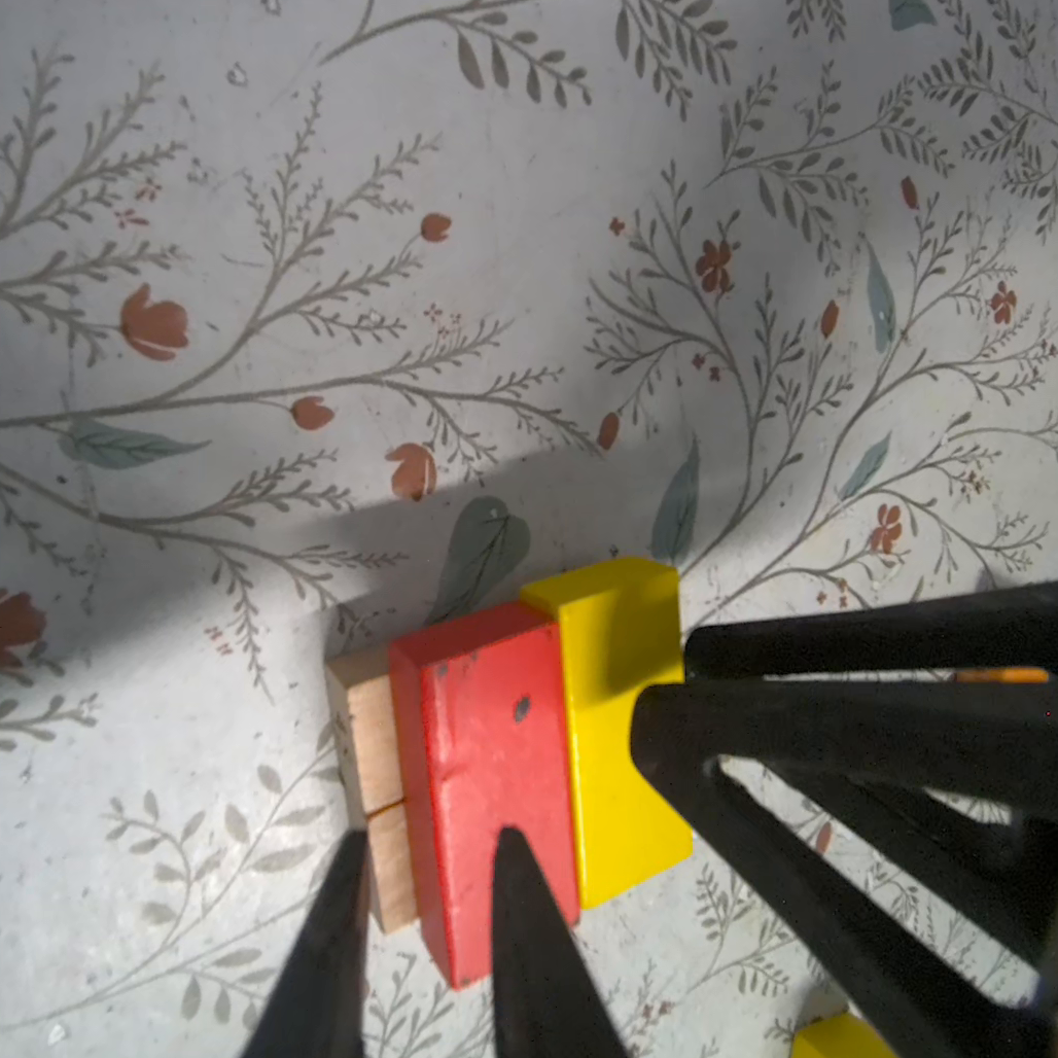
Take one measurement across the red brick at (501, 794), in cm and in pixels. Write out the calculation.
Real size ~ 3.1 cm
Edges: (405, 805), (568, 787)
Size in pixels = sqrt((568 - 405)**2 + (805 - 787)**2) = 164 px
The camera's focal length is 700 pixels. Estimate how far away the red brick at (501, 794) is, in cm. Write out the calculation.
Depth = focal length * real size / size in pixels = 700 * 3.1 / 164 = 13.2 cm
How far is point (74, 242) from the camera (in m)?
0.12
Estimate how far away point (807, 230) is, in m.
0.19
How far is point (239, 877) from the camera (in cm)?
13.7
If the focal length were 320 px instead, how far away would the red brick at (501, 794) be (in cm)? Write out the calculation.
Depth = focal length * real size / size in pixels = 320 * 3.1 / 164 = 6.0 cm
